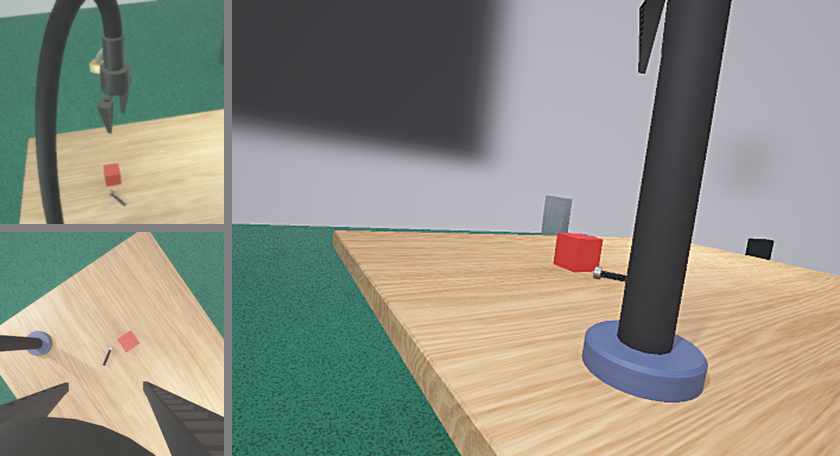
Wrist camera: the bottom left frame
The side offset from the fingertips to the cube works out to 4.7 cm to the right.
The straight-line distance between the gripper tips and the bolt is 30.4 cm.
In the wrist camera image, pointing straight at the cube requires the gripper to move up.
